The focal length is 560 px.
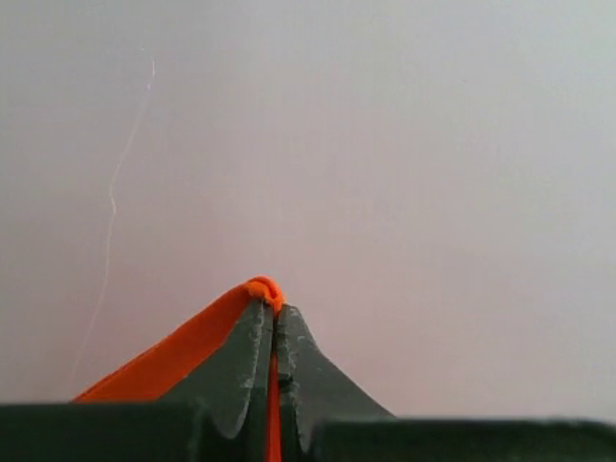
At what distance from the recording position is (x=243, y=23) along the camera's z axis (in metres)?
0.380

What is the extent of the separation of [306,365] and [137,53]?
1.098 feet

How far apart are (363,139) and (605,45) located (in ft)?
0.617

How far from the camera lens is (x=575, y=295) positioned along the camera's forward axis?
50.9 centimetres

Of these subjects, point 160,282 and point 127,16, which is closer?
point 127,16

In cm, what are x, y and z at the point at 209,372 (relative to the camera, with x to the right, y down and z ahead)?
(-1.7, 2.5, 9.6)

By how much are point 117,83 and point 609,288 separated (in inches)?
17.75

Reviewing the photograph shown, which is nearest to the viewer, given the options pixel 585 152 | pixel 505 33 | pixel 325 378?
pixel 325 378

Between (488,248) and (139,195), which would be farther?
(488,248)

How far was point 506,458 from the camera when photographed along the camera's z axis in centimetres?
3.2

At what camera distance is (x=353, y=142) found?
42.4 centimetres

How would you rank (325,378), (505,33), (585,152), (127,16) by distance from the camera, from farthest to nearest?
(585,152), (505,33), (127,16), (325,378)

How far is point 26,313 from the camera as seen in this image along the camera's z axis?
0.453 metres

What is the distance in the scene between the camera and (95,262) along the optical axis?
0.440 metres

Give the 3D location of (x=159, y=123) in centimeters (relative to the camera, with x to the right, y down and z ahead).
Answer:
(-10.7, -7.7, 40.0)

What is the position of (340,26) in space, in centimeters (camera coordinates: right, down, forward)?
(2.2, -14.0, 38.9)

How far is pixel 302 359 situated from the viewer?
103 mm

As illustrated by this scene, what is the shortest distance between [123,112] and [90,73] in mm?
33

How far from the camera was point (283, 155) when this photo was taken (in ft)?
1.384

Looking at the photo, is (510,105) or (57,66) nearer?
(57,66)

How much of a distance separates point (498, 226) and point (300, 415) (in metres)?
0.423

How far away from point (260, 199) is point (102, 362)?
208mm

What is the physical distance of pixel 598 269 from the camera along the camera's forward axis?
0.500m
